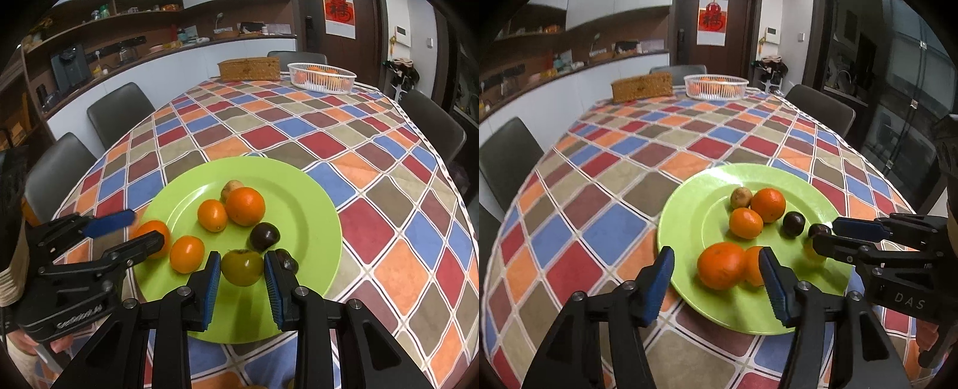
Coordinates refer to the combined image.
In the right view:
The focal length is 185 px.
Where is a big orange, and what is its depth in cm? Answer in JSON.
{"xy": [721, 266], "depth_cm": 12.9}
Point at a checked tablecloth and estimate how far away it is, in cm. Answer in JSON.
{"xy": [613, 167], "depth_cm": 27.8}
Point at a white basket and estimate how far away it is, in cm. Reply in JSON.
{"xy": [715, 87], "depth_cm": 56.3}
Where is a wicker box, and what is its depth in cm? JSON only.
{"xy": [642, 87], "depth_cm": 58.3}
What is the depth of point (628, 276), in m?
0.156
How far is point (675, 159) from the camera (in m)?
0.299
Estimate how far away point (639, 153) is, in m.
0.310
